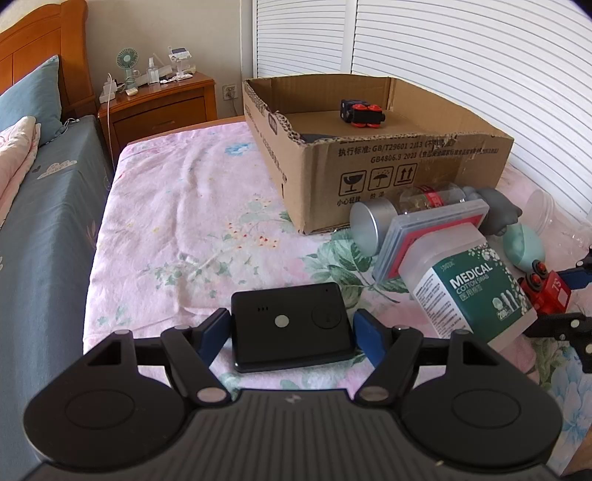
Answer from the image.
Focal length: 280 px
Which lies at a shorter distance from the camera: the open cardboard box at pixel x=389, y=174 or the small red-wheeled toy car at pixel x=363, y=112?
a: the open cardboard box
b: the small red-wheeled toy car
a
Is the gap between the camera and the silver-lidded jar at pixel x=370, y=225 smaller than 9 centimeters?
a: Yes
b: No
b
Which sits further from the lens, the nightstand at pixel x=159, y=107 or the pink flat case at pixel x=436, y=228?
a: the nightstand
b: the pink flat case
a
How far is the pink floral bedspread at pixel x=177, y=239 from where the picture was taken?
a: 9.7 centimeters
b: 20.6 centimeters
b
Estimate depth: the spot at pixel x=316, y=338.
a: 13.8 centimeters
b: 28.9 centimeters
a
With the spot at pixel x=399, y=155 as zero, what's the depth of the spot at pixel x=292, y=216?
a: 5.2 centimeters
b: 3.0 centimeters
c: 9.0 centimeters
b
